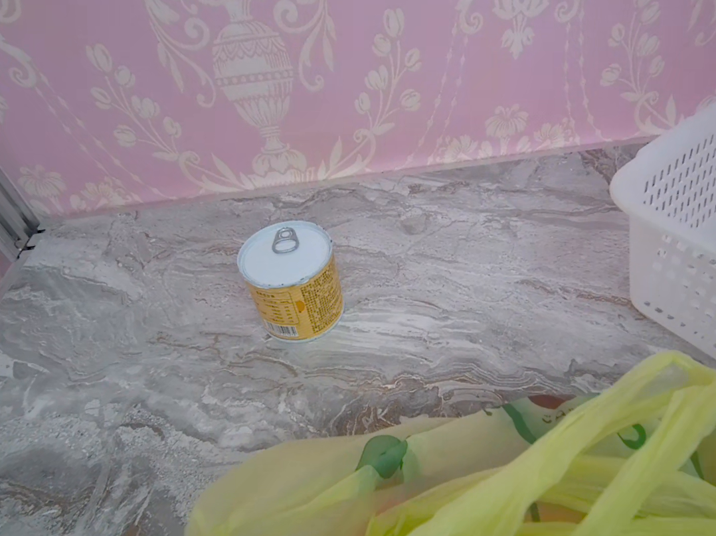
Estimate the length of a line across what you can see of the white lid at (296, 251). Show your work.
Physical size ~ 7.4 cm
Edge pixels: (237, 260), (331, 247)
Apparent size = sqrt((331 - 237)**2 + (260 - 247)**2) = 95 px
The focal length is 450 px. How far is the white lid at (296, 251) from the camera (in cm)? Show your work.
Depth = focal length * physical size / apparent size = 450 * 7.4 / 95 = 35.1 cm
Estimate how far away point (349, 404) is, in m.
0.336
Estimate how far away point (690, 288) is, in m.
0.303
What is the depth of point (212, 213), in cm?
50.3
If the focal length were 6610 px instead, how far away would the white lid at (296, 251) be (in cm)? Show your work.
Depth = focal length * physical size / apparent size = 6610 * 7.4 / 95 = 514.9 cm
